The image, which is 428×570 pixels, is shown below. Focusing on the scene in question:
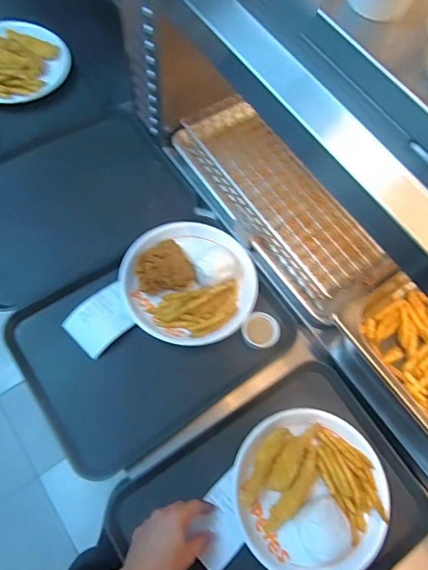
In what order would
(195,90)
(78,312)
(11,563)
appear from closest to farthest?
(78,312) < (195,90) < (11,563)

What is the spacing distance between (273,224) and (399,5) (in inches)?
16.26

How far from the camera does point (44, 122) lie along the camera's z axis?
0.858 meters

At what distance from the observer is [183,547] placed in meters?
0.511

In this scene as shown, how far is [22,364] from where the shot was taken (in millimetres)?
672

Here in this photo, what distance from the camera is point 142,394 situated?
2.178 ft

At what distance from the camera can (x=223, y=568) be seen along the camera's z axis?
1.847 feet

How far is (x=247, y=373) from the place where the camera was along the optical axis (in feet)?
2.225

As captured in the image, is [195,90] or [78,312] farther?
[195,90]

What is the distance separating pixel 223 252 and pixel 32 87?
0.531 m

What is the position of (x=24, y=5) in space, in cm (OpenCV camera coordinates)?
(-60.3, -89.2, 138.0)

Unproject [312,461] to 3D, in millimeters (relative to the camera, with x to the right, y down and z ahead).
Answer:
(143, 256, 612)

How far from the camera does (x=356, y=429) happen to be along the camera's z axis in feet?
2.098

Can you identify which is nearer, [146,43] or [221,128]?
[146,43]

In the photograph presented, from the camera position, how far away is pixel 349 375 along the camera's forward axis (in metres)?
0.677

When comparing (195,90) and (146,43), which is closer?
(146,43)

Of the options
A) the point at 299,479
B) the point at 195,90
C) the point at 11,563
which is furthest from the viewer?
the point at 11,563

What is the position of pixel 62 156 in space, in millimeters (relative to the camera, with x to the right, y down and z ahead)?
(-292, -249, 830)

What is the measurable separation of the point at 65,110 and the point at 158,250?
40.5 cm

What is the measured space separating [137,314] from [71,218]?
25.9 cm

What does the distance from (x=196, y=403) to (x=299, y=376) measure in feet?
0.567

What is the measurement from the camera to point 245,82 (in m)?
0.434

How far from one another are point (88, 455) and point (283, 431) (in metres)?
0.285
